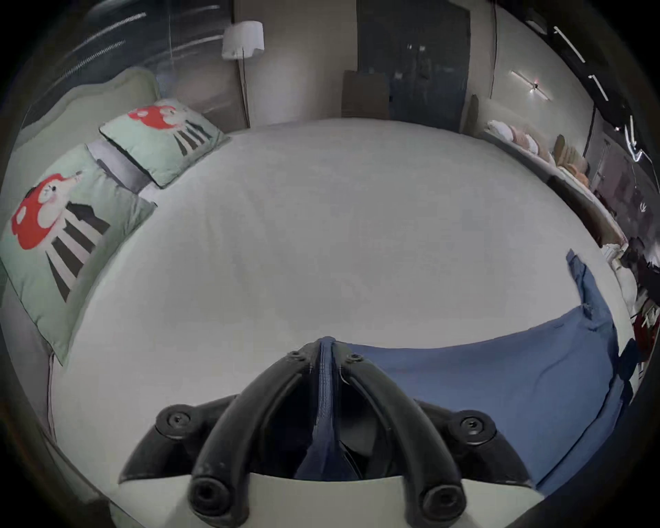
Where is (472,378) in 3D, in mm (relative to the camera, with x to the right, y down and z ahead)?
(119, 97, 117)

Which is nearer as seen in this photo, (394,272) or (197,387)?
(197,387)

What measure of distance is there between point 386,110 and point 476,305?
5.392ft

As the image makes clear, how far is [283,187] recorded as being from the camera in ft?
1.057

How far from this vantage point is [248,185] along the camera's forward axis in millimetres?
341

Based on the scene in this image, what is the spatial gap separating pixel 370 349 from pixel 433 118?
293.5 cm

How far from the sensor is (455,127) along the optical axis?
1.893 m

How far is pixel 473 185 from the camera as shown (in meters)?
0.336

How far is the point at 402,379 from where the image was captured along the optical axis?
125 mm

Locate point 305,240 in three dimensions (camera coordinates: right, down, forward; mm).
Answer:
(-30, -28, 231)

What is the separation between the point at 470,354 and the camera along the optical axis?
0.130m

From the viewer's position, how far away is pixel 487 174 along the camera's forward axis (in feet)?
1.300

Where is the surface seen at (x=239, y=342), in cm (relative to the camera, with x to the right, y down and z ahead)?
(-8.2, 7.0, 15.3)

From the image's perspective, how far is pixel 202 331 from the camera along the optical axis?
158mm

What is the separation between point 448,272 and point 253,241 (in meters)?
0.235

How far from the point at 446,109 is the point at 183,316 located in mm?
3095

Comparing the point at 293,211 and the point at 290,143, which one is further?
the point at 290,143

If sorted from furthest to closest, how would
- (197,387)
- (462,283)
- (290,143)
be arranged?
1. (290,143)
2. (462,283)
3. (197,387)

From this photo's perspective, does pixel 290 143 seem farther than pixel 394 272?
Yes

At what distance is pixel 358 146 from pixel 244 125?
2021mm

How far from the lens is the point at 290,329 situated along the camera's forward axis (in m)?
0.162

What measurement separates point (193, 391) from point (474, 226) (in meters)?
0.401

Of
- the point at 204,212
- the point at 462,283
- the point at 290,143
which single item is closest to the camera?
the point at 462,283
